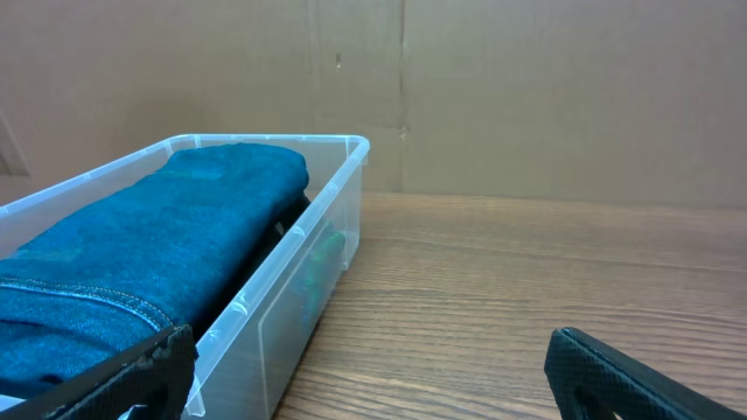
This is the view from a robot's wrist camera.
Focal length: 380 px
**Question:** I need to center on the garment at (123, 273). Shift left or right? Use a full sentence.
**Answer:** Horizontally, the garment at (123, 273) is offset from the gripper to the left.

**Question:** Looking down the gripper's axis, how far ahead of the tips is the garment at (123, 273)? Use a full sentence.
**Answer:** The garment at (123, 273) lies ahead of the gripper tips, along the gripper axis, by 12.8 centimeters.

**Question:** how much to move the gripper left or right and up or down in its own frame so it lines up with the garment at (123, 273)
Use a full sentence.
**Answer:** The sideways and vertical offset from the gripper's axis to the garment at (123, 273) is 15.9 centimeters to the left and 6.7 centimeters down.

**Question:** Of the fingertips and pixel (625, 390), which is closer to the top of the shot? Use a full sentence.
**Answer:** The fingertips are nearer the top of the shot than pixel (625, 390).

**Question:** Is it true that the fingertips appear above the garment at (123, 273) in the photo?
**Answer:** No.

